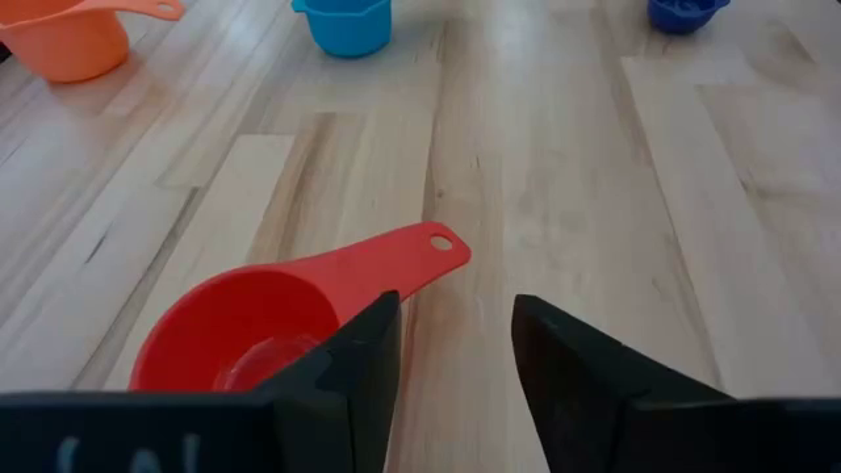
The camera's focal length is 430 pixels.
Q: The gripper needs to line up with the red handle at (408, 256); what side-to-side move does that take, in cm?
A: Left 1.7 centimeters
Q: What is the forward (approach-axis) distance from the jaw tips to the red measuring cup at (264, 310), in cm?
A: Around 6.7 centimeters
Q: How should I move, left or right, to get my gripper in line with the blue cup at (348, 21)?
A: Left
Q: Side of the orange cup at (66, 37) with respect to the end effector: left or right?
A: Left
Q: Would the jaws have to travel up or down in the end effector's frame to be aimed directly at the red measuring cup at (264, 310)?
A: Down
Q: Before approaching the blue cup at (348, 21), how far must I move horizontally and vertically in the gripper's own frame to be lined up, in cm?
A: Left 6.7 centimeters, then up 10.1 centimeters
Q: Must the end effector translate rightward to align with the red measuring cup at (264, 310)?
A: No
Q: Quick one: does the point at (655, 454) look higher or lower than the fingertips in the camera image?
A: Lower
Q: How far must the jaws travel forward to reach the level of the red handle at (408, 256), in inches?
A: Around 3.1 inches
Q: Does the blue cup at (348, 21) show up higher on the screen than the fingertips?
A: Yes
